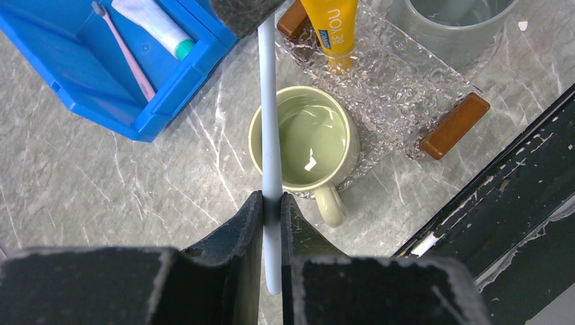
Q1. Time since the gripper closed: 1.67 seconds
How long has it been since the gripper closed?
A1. It has been 1.67 seconds since the gripper closed.

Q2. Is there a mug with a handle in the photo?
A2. Yes, there is a mug with a handle near the middle.

Q3. which of the brown block seen at 455,124 and the pale blue toothbrush seen at 269,101 does the camera see from farther away
A3. Checking the brown block seen at 455,124 against the pale blue toothbrush seen at 269,101, the farther from the camera turns out to be the brown block.

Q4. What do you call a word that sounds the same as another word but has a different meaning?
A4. A word like that is called a homophone.

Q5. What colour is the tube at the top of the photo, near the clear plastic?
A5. The tube is yellow with a dark blue patch.

Q6. gripper aperture needed for the brown block seen at 455,124?
A6. For the brown block seen at 455,124, the width is 2.2cm.

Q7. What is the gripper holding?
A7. The gripper is holding a long, thin, pale blue handle with a dark end.

